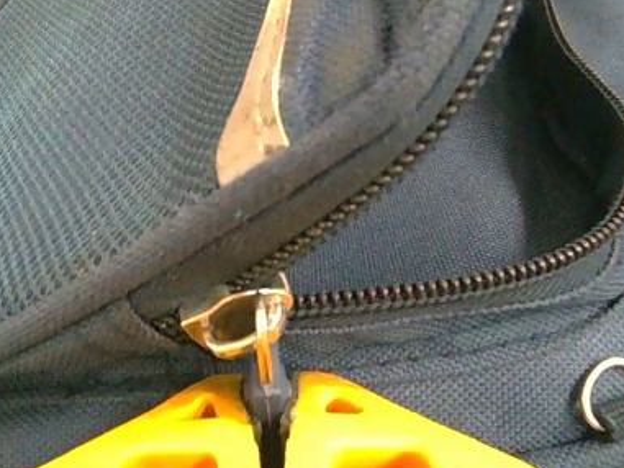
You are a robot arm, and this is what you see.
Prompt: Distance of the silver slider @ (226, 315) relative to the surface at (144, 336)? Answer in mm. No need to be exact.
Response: roughly 13 millimetres

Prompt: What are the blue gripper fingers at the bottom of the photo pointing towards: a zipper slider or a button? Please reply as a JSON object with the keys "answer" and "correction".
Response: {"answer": "a zipper slider", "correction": "The gripper fingers are yellow, not blue."}

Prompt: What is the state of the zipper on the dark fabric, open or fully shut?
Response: Open

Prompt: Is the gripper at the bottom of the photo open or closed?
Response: Closed on a dark tab

